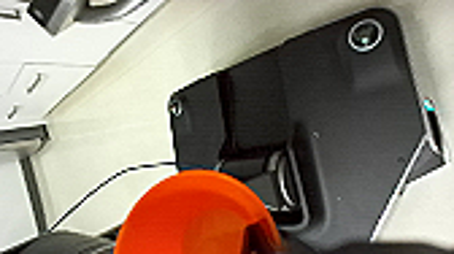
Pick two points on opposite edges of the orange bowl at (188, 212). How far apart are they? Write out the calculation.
Physical size ~ 8.6 cm
Edge pixels: (131, 212), (268, 212)
Size in pixels = 268 - 131 = 137 px
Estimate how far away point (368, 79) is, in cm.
44.4
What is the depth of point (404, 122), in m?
0.41
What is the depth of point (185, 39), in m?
1.09
